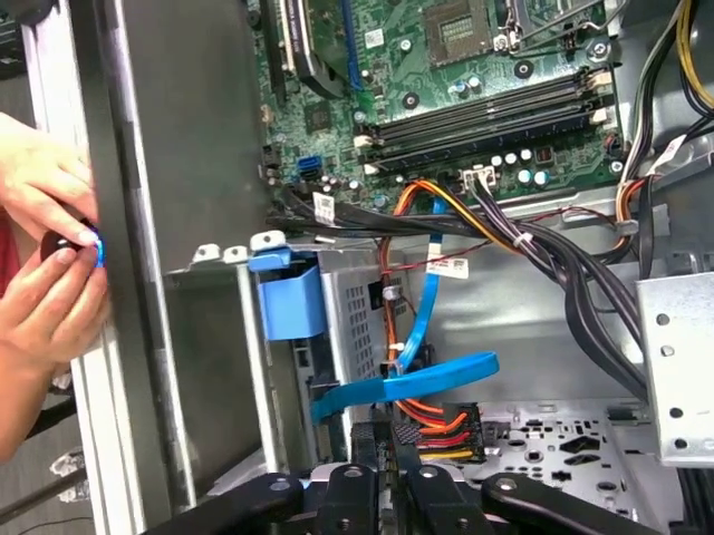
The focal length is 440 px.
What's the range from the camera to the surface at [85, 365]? 476 mm from the camera.
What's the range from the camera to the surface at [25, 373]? 462 mm from the camera.
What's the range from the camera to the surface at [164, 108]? 238 mm from the camera.
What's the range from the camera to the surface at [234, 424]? 269 mm from the camera.
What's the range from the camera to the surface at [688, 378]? 138 mm from the camera.
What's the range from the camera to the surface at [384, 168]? 305 mm from the camera.
